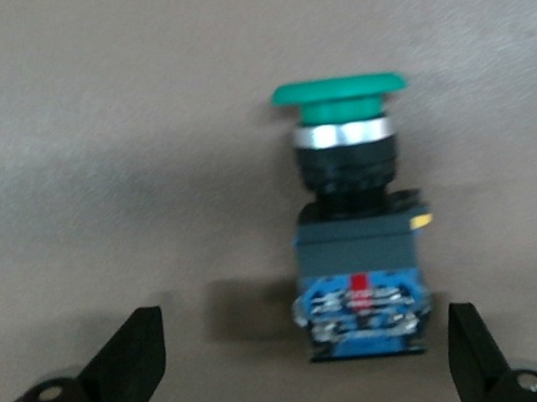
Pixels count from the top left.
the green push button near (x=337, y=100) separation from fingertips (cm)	8
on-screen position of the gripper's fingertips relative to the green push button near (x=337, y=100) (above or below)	below
